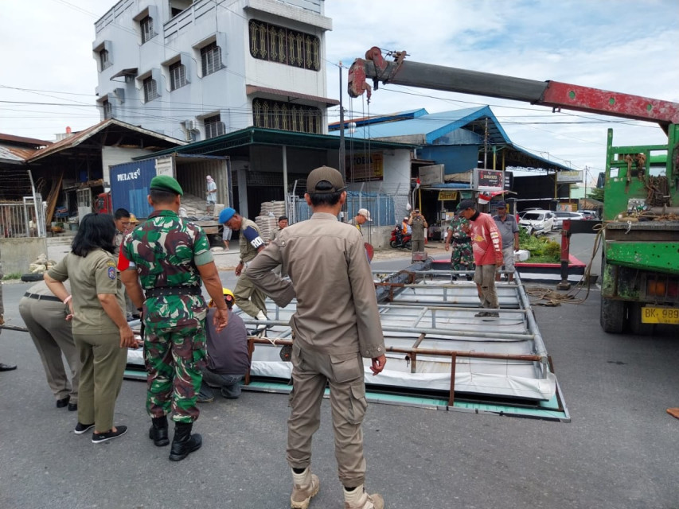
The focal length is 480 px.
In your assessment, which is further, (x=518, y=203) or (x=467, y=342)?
(x=518, y=203)

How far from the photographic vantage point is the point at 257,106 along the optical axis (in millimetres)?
22047

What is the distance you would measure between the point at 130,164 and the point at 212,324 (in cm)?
1723

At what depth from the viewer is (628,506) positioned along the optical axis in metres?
2.49

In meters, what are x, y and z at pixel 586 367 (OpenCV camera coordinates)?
(2.39, 1.10, 4.61)

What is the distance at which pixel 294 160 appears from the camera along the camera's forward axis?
2273 centimetres

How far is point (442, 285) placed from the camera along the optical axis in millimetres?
6359

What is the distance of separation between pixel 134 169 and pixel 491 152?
2143 centimetres

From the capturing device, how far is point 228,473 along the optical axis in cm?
288

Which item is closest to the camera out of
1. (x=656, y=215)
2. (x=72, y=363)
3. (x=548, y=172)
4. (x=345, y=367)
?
(x=345, y=367)

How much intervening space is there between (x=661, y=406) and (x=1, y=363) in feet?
20.4

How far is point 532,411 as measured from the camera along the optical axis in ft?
11.7

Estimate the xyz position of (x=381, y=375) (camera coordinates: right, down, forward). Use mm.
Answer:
(355, 1020, 4000)

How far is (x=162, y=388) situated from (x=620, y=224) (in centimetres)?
414

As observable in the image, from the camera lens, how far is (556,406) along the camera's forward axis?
366 cm

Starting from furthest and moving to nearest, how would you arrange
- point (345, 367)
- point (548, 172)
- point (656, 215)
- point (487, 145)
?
point (548, 172), point (487, 145), point (656, 215), point (345, 367)

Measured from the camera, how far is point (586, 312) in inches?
277

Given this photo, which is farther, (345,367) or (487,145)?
(487,145)

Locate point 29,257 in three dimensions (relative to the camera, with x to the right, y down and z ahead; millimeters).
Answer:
(-8458, 76, 13000)

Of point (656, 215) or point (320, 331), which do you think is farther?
point (656, 215)

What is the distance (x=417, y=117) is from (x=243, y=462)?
95.3ft

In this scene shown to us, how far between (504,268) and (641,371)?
4.19 metres

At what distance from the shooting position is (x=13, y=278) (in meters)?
12.5
